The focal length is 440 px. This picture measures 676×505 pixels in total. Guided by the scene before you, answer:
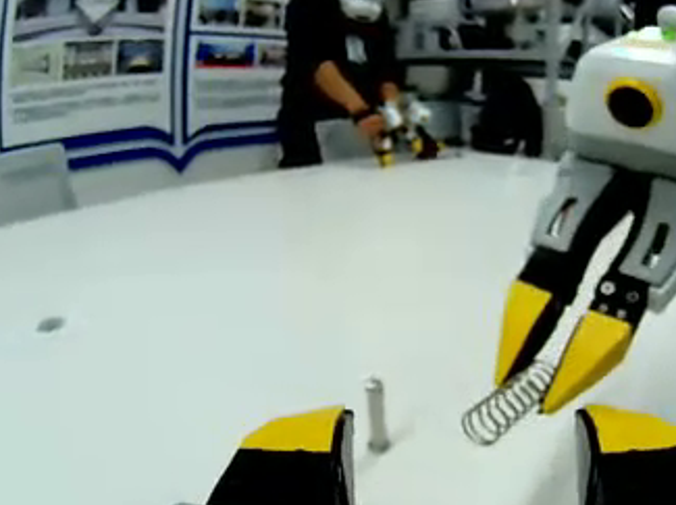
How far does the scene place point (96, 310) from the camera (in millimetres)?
488

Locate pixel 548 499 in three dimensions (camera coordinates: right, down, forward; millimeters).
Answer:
(119, 162, 225)

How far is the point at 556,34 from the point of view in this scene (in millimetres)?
1675

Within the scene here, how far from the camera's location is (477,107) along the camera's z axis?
241.3cm

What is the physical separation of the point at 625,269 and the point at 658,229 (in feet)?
0.091

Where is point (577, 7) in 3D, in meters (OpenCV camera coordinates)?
(1.464, -1.588, 2.206)

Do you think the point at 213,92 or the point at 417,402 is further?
the point at 213,92

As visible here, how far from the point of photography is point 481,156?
157.5 cm

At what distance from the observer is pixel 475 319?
0.459 meters

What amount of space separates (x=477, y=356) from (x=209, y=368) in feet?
0.821

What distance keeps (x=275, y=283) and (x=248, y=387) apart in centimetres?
21.6

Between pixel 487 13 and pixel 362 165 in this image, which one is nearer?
pixel 362 165

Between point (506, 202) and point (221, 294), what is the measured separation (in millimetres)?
668

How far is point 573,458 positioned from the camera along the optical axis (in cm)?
25.3

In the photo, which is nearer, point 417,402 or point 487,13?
point 417,402

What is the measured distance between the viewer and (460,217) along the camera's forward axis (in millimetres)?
825

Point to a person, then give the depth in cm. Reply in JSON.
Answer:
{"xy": [342, 48], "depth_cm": 146.1}

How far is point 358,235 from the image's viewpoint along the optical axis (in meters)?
0.738
